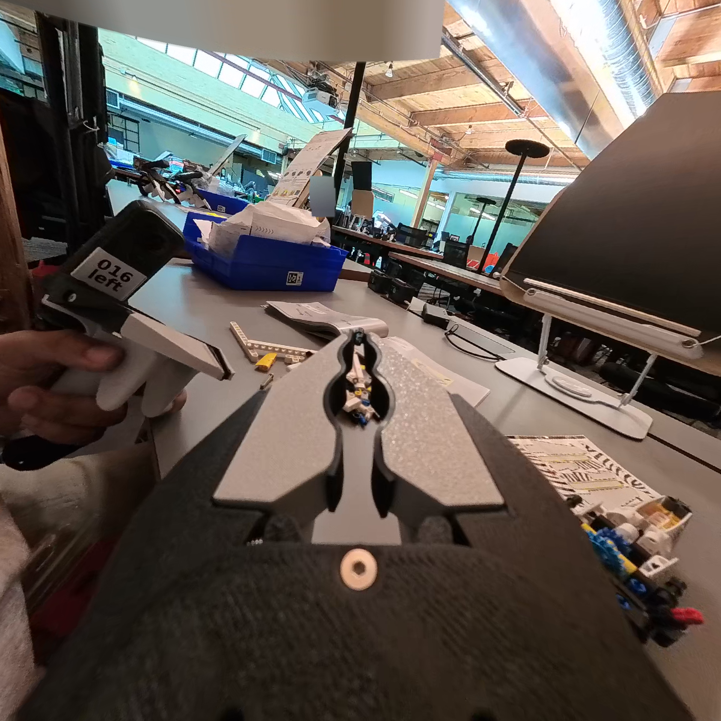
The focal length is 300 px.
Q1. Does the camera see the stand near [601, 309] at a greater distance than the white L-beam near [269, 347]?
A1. yes

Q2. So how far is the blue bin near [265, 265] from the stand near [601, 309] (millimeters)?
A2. 554 millimeters

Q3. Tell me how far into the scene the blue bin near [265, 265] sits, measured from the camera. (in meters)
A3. I'd estimate 0.582 meters.

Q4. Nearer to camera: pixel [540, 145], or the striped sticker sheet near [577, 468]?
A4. Pretty sure it's the striped sticker sheet near [577, 468].

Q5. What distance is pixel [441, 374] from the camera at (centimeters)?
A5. Estimated at 44.9 centimeters.

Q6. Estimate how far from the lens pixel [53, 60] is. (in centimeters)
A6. I'd say 55.5 centimeters.

